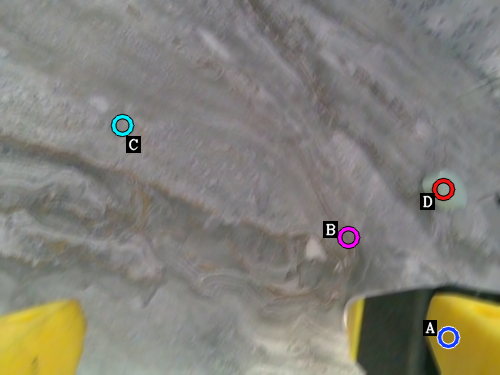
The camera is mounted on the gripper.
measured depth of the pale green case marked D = 0.374 metres
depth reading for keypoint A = 0.084 metres
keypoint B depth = 0.291 metres
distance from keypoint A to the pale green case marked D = 0.335 metres
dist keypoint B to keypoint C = 0.199 metres
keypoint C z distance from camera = 0.203 metres
